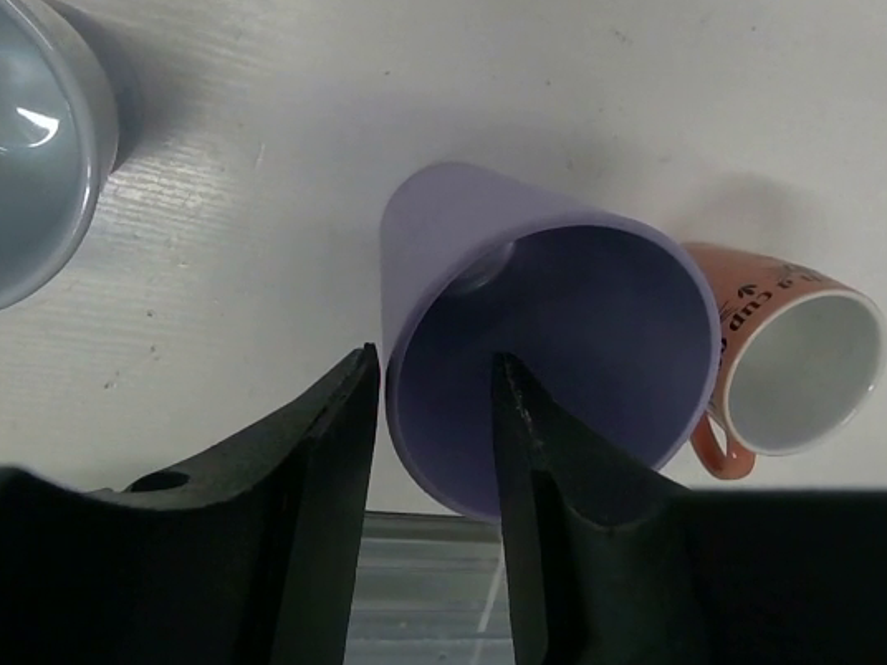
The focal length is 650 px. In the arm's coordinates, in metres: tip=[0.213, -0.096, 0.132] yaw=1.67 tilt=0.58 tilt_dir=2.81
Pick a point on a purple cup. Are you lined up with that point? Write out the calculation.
Purple cup: at (632, 361)
Going straight down, the gripper lands at: (365, 223)
Error right in the image ≈ 0.061 m
Error up in the image ≈ -0.014 m
Image right, in the arm's axes = (cos(yaw), sin(yaw)) = (cos(1.67), sin(1.67)) = (-0.099, 0.995)
Image up, in the arm's axes = (-sin(yaw), cos(yaw)) = (-0.995, -0.099)
Move = error right · image right + error up · image up = 0.061 · (-0.099, 0.995) + (-0.014) · (-0.995, -0.099) = (0.008, 0.062) m
Goal = tip + move = (0.213, -0.096) + (0.008, 0.062) = (0.221, -0.034) m
Distance to move = √(0.008² + 0.062²) = 0.063 m
Lined up (within 0.02 m)? 0.063 ≥ 0.02, so no
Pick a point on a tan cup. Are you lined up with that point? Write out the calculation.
Tan cup: at (805, 341)
Going straight down, the gripper lands at: (365, 223)
Error right in the image ≈ 0.168 m
Error up in the image ≈ -0.042 m
Image right, in the arm's axes = (cos(yaw), sin(yaw)) = (cos(1.67), sin(1.67)) = (-0.099, 0.995)
Image up, in the arm's axes = (-sin(yaw), cos(yaw)) = (-0.995, -0.099)
Move = error right · image right + error up · image up = 0.168 · (-0.099, 0.995) + (-0.042) · (-0.995, -0.099) = (0.025, 0.171) m
Goal = tip + move = (0.213, -0.096) + (0.025, 0.171) = (0.238, 0.075) m
Distance to move = √(0.025² + 0.171²) = 0.173 m
Lined up (within 0.02 m)? 0.173 ≥ 0.02, so no
